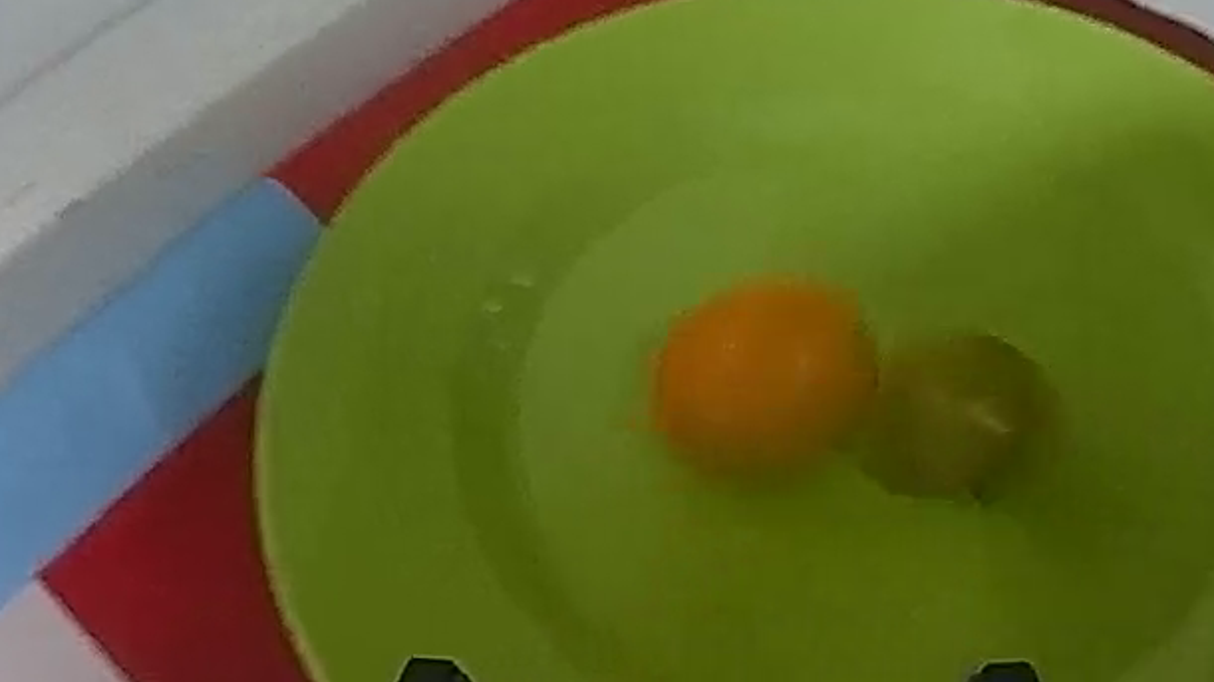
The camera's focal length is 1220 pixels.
**Question:** open gripper how much for the green fruit? Answer in cm.
**Answer:** 2.7

**Question:** open gripper how much for the orange located at (769, 364)? Answer in cm.
**Answer:** 3.7

**Question:** Let me know the depth of the orange located at (769, 364). Answer in cm.
**Answer:** 19.9

